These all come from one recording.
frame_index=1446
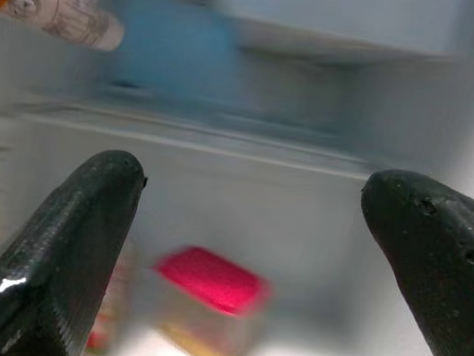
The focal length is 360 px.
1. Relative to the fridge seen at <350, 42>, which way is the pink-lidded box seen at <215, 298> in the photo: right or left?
left
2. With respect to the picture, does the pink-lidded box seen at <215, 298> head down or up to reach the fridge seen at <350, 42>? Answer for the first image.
up
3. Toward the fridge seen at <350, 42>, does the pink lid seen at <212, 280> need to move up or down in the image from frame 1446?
up
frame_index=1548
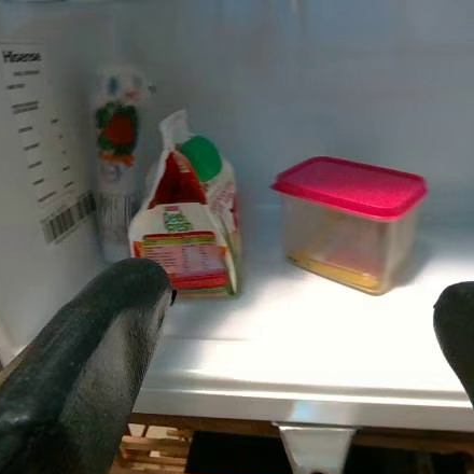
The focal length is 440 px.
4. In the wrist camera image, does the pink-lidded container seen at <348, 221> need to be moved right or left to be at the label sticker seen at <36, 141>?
left
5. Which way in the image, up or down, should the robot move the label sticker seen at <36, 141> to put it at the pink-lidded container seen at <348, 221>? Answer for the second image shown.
down
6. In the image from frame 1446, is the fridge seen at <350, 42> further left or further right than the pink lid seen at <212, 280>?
right
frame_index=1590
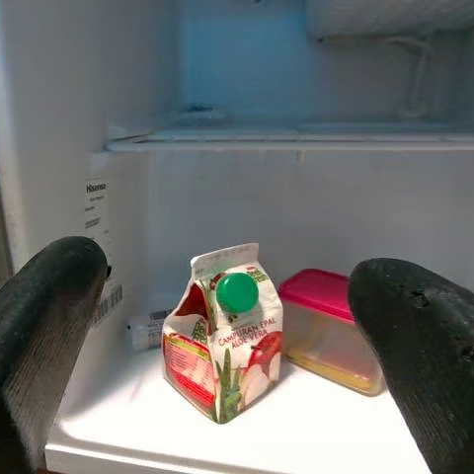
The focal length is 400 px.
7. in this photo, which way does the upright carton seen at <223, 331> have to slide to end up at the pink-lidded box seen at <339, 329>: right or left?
right
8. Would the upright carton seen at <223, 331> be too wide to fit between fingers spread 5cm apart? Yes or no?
yes
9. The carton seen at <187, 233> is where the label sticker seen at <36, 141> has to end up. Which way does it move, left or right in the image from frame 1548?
right
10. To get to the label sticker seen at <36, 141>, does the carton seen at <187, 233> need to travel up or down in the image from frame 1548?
up
